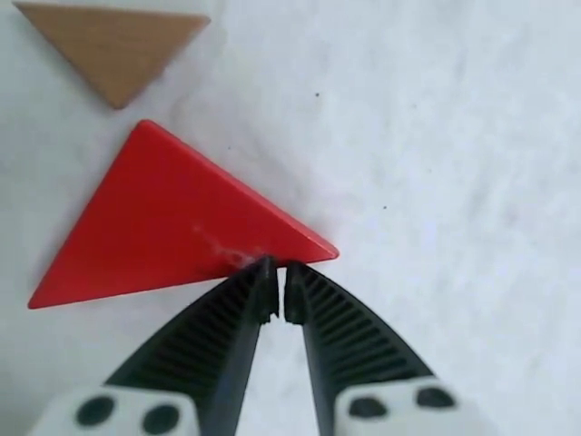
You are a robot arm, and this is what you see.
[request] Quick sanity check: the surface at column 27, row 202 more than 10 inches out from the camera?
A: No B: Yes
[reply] A
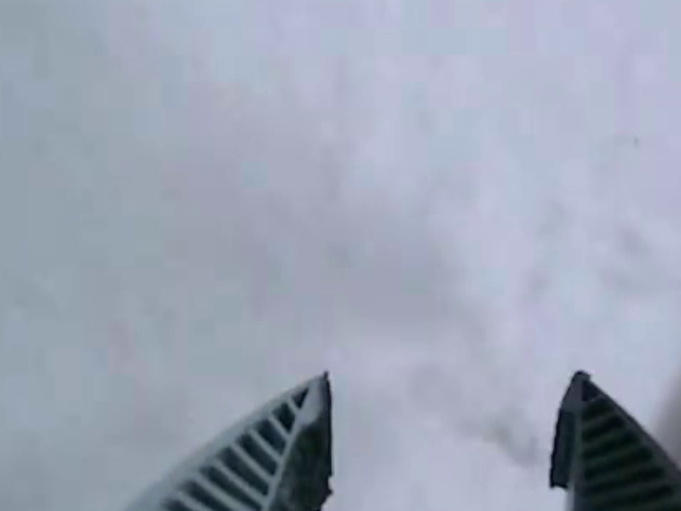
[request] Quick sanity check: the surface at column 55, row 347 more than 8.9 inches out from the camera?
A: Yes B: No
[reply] B
